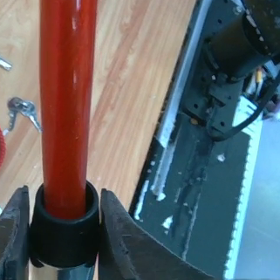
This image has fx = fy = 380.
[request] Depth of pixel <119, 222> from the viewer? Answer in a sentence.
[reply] It's roughly 11.1 cm from the lens.
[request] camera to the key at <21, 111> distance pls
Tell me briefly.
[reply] Roughly 33.1 cm.
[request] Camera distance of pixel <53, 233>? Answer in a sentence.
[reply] It's roughly 11.2 cm from the lens.
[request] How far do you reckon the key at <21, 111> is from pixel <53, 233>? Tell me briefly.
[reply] Roughly 24.0 cm.
